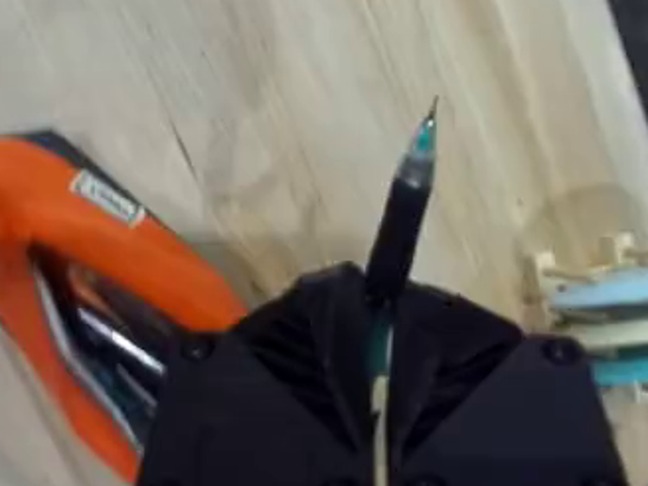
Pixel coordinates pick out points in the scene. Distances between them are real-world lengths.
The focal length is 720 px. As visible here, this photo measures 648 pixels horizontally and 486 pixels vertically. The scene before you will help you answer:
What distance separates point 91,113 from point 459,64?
0.232 m

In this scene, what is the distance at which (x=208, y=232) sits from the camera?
1.432 ft

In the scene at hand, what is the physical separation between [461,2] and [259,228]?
199mm

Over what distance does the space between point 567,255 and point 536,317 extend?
0.166 ft

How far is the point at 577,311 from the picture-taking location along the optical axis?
1.422 ft

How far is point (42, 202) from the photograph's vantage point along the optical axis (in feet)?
1.118

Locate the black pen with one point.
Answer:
(398, 222)

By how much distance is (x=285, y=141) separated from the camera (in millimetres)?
446

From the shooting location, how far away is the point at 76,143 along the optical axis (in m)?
0.414

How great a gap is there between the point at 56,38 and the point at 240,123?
0.109 m

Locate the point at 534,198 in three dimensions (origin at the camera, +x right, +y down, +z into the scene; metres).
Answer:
(0.147, -0.031, 0.495)

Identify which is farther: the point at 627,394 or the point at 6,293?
the point at 627,394

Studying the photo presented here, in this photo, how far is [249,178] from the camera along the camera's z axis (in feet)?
1.447

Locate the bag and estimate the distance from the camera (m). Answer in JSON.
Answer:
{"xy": [72, 293], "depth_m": 0.348}

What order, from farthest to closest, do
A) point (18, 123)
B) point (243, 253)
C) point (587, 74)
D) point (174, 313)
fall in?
point (587, 74) → point (243, 253) → point (18, 123) → point (174, 313)

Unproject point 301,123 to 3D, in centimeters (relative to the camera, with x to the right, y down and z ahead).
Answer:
(-1.4, -7.4, 44.8)

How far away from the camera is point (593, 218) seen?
510 millimetres

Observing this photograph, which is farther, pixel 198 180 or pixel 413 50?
pixel 413 50

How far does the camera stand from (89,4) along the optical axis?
411 mm
